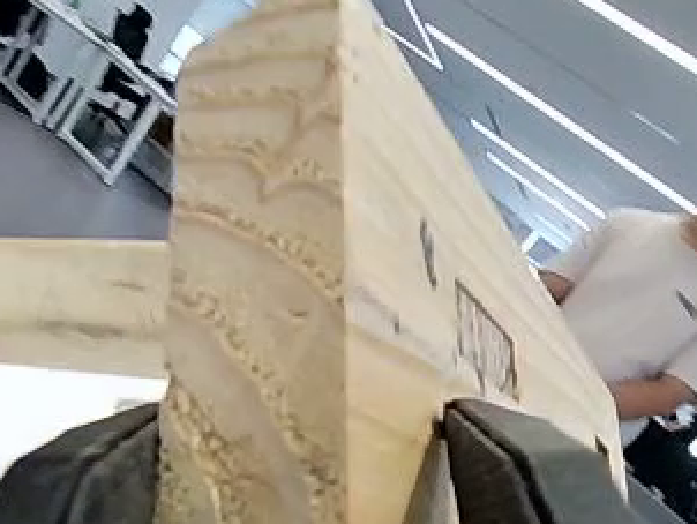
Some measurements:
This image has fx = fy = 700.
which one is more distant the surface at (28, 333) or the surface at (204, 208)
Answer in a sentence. Ranking the surface at (28, 333) and the surface at (204, 208) by depth, the farther comes out as the surface at (28, 333).
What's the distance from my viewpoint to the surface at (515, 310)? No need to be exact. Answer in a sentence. Relative to the camera, the surface at (515, 310) sits at a depth of 6in.
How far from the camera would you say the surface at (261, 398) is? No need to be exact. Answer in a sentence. The estimated depth of the surface at (261, 398) from the camera is 3in.
